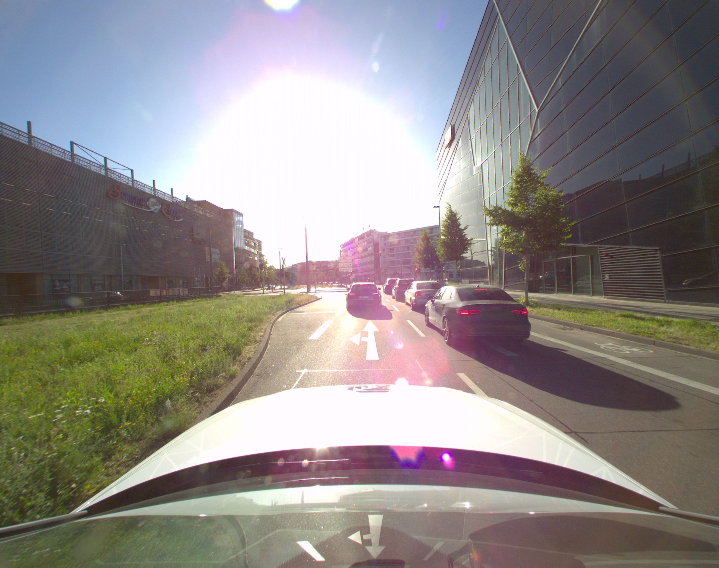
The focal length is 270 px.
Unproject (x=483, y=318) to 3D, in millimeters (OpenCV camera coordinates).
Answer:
(2337, 702, 5285)

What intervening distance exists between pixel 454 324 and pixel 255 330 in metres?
5.52

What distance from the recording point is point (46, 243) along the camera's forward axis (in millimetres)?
38269

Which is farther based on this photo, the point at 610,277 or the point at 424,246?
the point at 424,246

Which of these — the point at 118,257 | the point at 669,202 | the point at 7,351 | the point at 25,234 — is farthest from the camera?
the point at 118,257

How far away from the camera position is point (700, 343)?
536cm

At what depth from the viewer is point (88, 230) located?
44.6 meters

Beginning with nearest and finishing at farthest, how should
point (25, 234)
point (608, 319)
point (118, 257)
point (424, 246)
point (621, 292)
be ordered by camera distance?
point (608, 319), point (621, 292), point (424, 246), point (25, 234), point (118, 257)

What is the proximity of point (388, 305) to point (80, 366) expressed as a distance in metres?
12.7

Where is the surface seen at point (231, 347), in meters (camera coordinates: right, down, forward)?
(-2.82, 1.36, 5.68)

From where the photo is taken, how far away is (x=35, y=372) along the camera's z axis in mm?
4458

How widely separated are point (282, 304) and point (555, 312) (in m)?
13.6

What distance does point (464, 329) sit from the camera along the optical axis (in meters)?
5.69

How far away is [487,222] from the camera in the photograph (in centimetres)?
1270

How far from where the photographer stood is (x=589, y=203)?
46.4 ft

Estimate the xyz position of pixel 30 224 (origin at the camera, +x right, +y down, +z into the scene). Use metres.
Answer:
(-45.86, -7.85, 36.89)

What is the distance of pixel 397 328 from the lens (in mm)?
8352

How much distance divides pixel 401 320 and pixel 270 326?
4.57 m

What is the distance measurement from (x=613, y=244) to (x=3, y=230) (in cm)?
6165

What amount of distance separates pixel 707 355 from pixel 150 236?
74053 millimetres

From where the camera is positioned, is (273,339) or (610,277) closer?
(273,339)

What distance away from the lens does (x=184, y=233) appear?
69130mm
